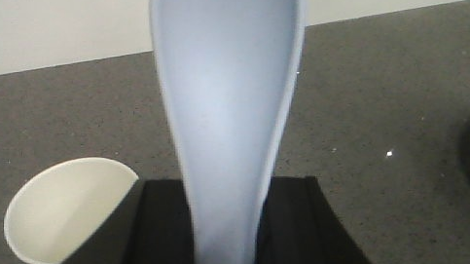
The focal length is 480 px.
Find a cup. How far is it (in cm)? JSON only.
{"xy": [64, 203], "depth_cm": 35.2}
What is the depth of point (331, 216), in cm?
9.6
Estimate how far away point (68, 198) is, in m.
0.353
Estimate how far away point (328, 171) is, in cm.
50.3
